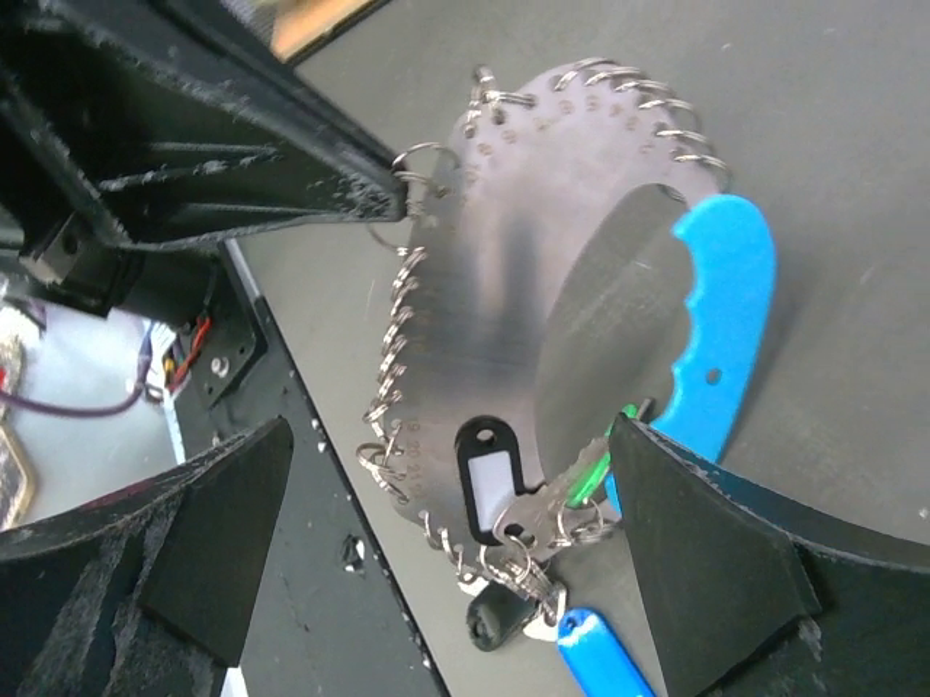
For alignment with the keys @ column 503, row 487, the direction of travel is right.
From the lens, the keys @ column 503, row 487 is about 7.6 inches away.
